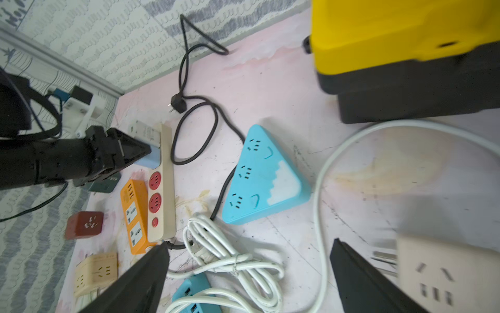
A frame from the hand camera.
the orange power strip distance from fingertips (m)	0.40
side shift to align with the plug near (x=177, y=102) (m; positive means right)	-0.17
remaining stroke from the jaw tips to the plug near (x=177, y=102) (m)	0.36
